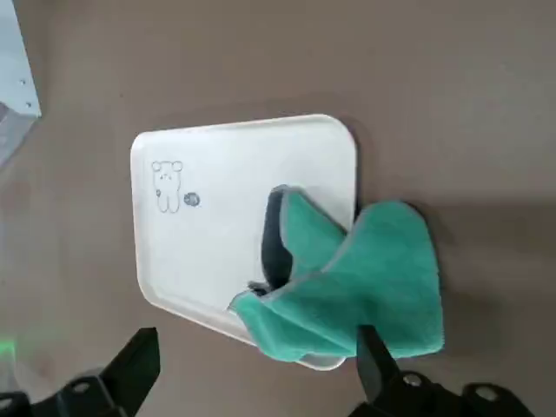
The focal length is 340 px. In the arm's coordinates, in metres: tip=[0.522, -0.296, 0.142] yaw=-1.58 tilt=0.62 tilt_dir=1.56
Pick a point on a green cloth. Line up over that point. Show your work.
Green cloth: at (356, 279)
Spot straight below the gripper: (356, 270)
Offset right in the picture ≈ 0.001 m
Offset up in the picture ≈ -0.006 m
Picture right, in the arm's axes = (cos(yaw), sin(yaw)) = (cos(-1.58), sin(-1.58)) = (-0.009, -1.000)
Picture up, in the arm's axes = (-sin(yaw), cos(yaw)) = (1.000, -0.009)
Move = offset right · picture right + offset up · picture up = 0.001 · (-0.009, -1.000) + (-0.006) · (1.000, -0.009) = (-0.006, -0.001) m
Goal = tip + move = (0.522, -0.296) + (-0.006, -0.001) = (0.516, -0.297) m
Length of the move = √((-0.006)² + (-0.001)²) = 0.006 m
Lined up to begin with (within 0.02 m)? 0.006 < 0.02, so yes
